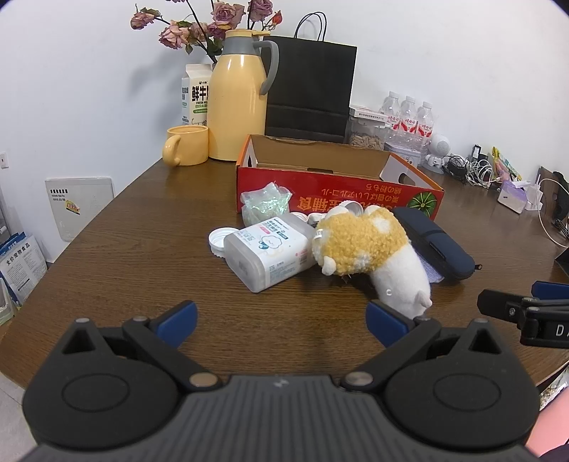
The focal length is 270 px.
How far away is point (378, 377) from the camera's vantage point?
0.201 feet

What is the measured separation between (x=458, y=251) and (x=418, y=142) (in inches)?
23.93

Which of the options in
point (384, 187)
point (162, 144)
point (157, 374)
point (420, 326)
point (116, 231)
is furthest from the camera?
point (162, 144)

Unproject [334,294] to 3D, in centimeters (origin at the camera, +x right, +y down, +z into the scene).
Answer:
(5.2, 5.7, 26.2)

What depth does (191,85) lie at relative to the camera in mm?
551

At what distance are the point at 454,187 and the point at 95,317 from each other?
868mm

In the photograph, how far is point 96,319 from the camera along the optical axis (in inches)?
7.66

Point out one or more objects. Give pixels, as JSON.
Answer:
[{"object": "clear plastic wipes box", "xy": [270, 254]}]

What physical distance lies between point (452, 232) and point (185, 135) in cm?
56.3

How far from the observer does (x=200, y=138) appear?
531mm

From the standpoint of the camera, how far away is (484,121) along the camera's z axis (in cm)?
73.2

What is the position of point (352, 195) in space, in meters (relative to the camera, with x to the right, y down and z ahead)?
(0.100, -0.060, 0.368)

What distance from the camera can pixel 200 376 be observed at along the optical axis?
2.40 inches

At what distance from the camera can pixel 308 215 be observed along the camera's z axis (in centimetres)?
37.3

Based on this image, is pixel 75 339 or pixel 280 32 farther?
pixel 280 32

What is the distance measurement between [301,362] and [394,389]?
0.501 feet

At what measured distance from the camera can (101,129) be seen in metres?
0.756

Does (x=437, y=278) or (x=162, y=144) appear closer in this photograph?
(x=437, y=278)
